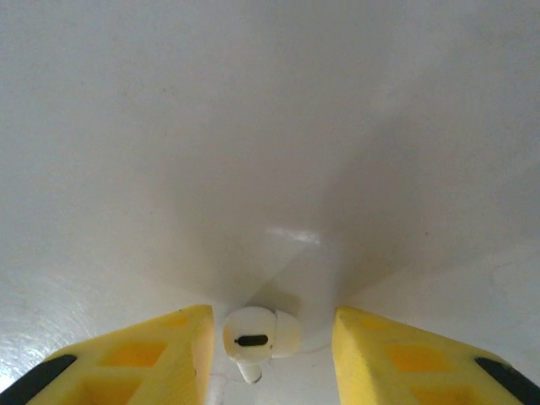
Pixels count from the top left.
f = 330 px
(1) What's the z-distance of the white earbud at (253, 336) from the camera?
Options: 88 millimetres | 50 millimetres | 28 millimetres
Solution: 88 millimetres
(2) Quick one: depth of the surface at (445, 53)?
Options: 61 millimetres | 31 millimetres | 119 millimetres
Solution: 61 millimetres
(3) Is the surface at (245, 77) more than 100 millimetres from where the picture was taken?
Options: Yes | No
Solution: No
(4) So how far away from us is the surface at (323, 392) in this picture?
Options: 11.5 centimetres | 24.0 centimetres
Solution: 11.5 centimetres
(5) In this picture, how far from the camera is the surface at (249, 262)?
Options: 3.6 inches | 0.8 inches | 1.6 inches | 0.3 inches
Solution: 3.6 inches
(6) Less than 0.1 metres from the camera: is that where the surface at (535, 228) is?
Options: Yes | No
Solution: Yes
